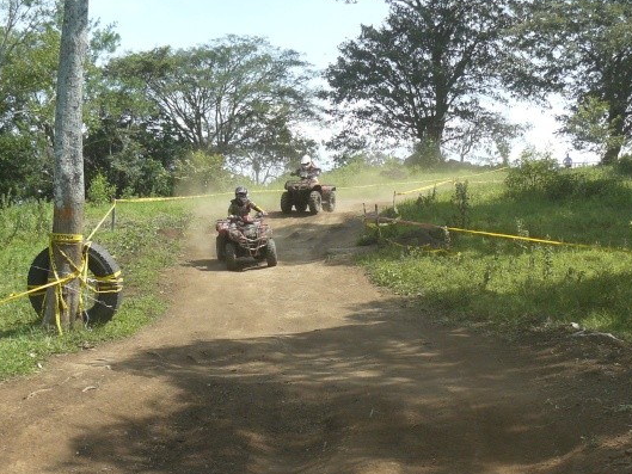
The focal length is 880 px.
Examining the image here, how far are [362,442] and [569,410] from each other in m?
1.81

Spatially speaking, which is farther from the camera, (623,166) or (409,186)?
(409,186)

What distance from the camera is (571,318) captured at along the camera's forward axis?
11186 millimetres

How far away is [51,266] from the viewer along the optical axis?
11.2 meters

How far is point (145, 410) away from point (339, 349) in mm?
3042

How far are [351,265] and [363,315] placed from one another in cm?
422

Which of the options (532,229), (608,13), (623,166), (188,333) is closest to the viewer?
(188,333)

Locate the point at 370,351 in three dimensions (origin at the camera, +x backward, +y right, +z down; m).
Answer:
(-10.49, 0.66, 1.38)

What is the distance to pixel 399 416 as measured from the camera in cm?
779

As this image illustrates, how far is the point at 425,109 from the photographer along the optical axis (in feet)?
146

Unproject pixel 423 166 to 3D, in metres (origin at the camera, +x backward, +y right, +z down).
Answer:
(-38.55, 4.67, -3.05)

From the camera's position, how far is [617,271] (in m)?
13.1

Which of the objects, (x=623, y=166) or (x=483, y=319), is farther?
(x=623, y=166)

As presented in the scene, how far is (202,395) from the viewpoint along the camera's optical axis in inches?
348

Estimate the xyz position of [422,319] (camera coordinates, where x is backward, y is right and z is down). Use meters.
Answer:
(-12.37, 1.50, 1.16)

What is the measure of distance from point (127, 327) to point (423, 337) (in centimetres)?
395

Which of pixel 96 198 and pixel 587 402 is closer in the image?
pixel 587 402

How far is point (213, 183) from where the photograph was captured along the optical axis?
37.1 m

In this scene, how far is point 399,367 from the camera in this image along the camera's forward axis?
31.4 ft

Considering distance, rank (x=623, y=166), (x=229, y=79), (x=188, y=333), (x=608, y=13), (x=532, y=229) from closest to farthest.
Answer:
(x=188, y=333) < (x=532, y=229) < (x=623, y=166) < (x=608, y=13) < (x=229, y=79)

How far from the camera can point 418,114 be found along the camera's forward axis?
146 feet

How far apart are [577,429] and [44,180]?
3873 centimetres

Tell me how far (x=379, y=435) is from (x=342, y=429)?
0.46 metres
